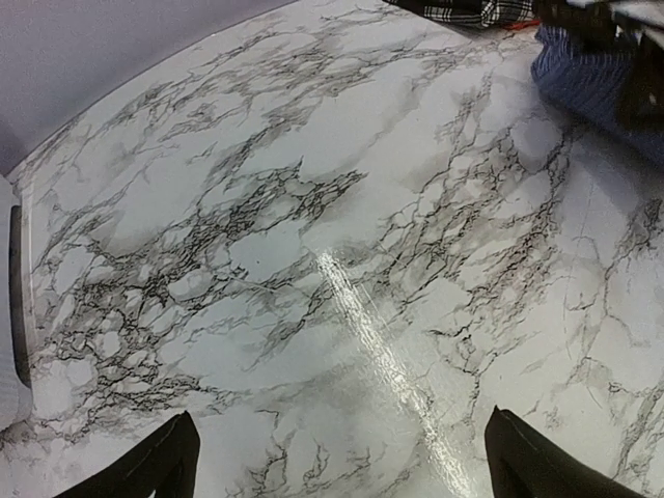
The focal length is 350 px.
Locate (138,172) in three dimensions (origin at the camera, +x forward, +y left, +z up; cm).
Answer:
(30.7, 20.1, 8.4)

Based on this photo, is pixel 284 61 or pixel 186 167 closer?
pixel 186 167

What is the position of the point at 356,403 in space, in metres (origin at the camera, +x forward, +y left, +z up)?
(0.215, -0.012, -0.096)

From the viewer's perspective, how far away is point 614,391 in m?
0.194

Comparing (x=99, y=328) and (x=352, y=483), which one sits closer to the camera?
(x=352, y=483)

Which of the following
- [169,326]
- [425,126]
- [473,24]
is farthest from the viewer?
[473,24]

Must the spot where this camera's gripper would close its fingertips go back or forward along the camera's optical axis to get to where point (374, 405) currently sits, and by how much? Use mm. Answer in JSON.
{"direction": "forward", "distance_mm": 120}

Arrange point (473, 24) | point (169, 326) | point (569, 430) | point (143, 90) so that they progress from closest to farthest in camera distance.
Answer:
1. point (569, 430)
2. point (169, 326)
3. point (473, 24)
4. point (143, 90)

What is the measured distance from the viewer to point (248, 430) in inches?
8.37

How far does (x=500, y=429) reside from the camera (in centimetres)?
8.4

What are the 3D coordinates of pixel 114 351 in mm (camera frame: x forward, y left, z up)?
(240, 184, -78)

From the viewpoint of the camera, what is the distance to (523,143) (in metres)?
0.280

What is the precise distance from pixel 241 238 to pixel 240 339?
80 millimetres

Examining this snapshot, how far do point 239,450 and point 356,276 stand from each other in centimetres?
14.9

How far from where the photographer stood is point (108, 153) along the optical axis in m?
0.324

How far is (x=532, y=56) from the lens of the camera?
0.329 metres

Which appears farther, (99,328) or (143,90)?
(143,90)

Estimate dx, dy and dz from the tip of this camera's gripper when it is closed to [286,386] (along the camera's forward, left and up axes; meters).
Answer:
(0.130, 0.036, -0.034)

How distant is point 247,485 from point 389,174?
0.842 ft

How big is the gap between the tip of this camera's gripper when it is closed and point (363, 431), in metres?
0.130

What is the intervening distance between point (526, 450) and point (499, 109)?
319mm

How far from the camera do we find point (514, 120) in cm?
29.1

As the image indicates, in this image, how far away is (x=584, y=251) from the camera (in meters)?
0.237

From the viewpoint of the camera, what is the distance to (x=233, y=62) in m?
0.357

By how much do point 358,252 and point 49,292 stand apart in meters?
0.306

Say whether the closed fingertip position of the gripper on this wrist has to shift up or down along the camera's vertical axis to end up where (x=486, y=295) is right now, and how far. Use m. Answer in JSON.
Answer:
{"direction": "up", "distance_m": 0.025}

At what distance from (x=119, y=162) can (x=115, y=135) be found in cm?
5.0
